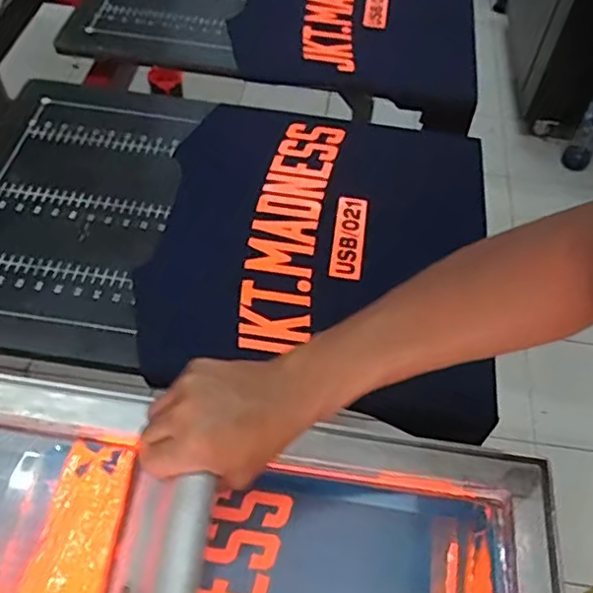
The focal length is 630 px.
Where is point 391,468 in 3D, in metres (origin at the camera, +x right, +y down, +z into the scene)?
(0.079, 0.142, 0.519)

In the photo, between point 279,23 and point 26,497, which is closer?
point 26,497

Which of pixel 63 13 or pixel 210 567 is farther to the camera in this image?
pixel 63 13

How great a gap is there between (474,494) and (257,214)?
0.367 meters

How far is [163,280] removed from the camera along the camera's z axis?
0.643 m

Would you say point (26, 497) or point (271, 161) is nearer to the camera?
point (26, 497)

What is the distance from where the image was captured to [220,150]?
0.755 metres

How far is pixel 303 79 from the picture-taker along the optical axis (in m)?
0.877

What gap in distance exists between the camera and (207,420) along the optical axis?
411 mm

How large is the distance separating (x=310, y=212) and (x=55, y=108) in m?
0.350

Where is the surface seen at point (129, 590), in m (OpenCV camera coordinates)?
(-0.113, 0.200, 0.426)

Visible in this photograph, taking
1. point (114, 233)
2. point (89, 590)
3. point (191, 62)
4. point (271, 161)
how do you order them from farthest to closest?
1. point (191, 62)
2. point (271, 161)
3. point (114, 233)
4. point (89, 590)

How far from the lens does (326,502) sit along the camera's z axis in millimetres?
520

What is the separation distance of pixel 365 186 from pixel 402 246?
0.081m

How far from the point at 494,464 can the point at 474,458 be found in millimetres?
17

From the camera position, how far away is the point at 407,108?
85.7 centimetres

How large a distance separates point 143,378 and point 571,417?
1.183m

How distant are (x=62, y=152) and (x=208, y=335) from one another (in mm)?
311

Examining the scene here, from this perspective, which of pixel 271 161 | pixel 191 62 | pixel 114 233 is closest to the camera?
pixel 114 233

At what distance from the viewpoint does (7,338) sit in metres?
0.594

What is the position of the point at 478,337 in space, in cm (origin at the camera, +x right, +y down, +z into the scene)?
(12.4, 2.8, 42.6)

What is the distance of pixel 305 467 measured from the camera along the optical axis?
20.69 inches

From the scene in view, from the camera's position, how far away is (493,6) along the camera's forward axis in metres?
2.117
